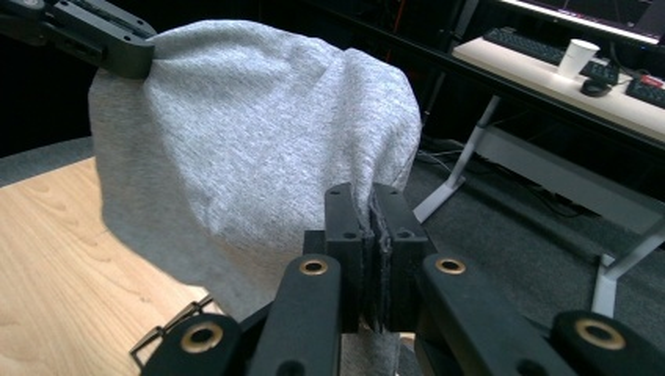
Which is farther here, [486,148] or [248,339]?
[486,148]

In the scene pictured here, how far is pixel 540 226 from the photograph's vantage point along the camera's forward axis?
1624 millimetres

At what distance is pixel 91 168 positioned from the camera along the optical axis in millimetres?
518

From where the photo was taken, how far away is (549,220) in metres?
1.671

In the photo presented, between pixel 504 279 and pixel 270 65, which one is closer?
pixel 270 65

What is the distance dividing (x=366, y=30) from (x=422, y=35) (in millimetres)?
625

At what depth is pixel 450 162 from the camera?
1.887m

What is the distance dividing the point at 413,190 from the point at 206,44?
1552 mm

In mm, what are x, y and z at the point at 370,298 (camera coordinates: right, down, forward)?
(10, 29, 88)

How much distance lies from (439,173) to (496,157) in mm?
345

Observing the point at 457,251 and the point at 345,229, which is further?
the point at 457,251

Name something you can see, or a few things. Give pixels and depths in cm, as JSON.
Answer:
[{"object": "beanie", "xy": [251, 141], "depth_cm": 17.1}, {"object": "white paper cup", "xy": [579, 57], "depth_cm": 96.9}]

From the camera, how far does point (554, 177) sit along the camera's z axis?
1397 mm

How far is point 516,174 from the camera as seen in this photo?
1873 millimetres

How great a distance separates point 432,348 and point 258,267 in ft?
0.354

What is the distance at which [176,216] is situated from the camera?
194 millimetres

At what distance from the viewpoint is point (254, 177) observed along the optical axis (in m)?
0.160

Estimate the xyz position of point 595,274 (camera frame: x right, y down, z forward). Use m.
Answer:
(1.124, 0.373, 1.443)
